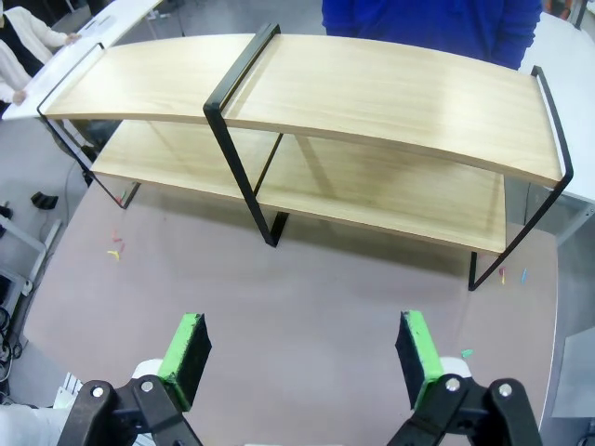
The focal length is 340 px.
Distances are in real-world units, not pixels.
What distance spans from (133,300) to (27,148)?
305.8cm

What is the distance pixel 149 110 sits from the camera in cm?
40.8

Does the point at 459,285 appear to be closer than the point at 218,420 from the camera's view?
No

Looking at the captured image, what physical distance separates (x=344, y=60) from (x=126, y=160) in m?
0.48

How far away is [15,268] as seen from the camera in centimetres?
180.6

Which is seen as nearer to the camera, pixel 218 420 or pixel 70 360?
pixel 218 420

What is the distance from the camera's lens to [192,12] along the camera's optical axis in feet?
9.23

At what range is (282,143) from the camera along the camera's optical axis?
58.2 centimetres

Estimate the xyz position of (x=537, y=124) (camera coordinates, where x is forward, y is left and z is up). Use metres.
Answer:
(0.318, -0.288, 0.127)

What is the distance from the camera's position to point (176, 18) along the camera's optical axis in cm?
267.0

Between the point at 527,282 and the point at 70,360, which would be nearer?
the point at 527,282

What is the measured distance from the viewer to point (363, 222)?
1.588ft

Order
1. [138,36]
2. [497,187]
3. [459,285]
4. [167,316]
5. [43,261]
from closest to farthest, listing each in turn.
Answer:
[497,187], [459,285], [167,316], [43,261], [138,36]

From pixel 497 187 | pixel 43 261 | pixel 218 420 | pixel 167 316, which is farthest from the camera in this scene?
pixel 43 261

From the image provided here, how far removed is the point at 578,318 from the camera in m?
1.15

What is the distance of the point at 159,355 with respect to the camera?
0.59m

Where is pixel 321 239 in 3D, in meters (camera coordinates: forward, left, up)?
(0.662, -0.045, -0.020)

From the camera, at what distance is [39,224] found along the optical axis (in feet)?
6.42

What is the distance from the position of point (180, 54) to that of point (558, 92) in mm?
1101

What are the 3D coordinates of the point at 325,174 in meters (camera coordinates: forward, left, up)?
(0.535, -0.044, 0.089)

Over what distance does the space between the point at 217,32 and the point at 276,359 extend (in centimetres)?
282.3

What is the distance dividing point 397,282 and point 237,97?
424mm

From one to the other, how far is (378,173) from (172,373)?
0.48 m
